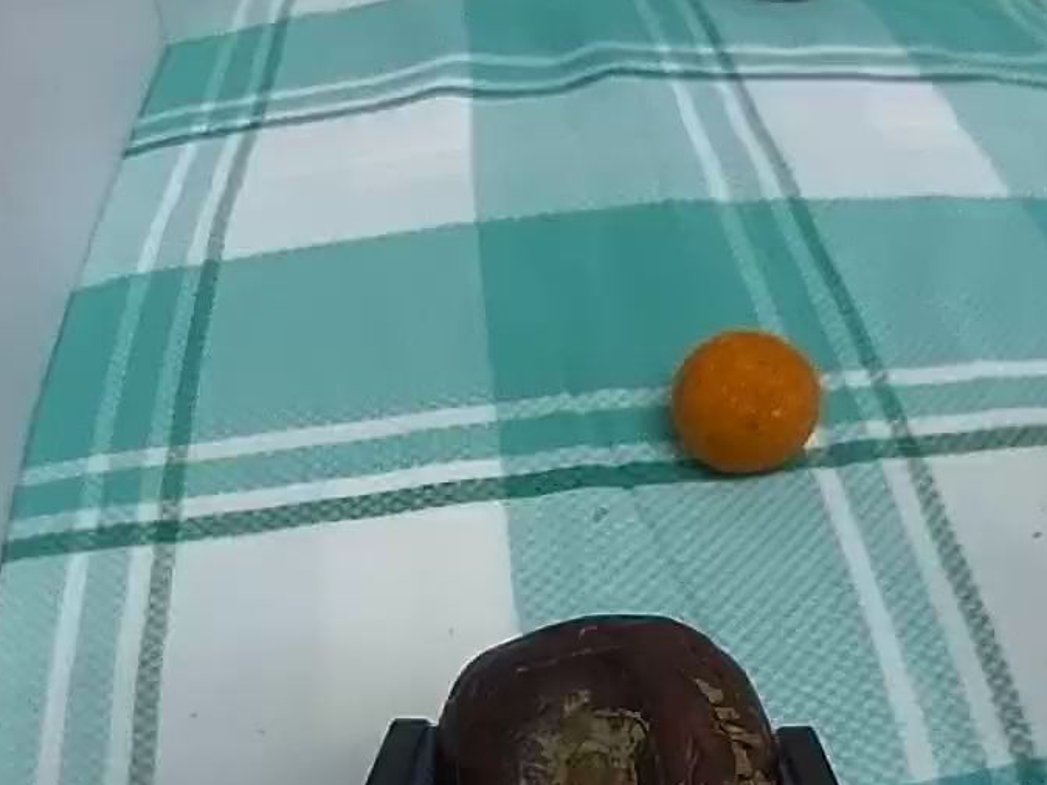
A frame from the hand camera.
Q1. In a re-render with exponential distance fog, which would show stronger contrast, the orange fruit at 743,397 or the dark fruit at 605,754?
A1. the dark fruit

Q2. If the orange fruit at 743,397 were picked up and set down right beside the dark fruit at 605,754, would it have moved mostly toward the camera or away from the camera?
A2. toward the camera

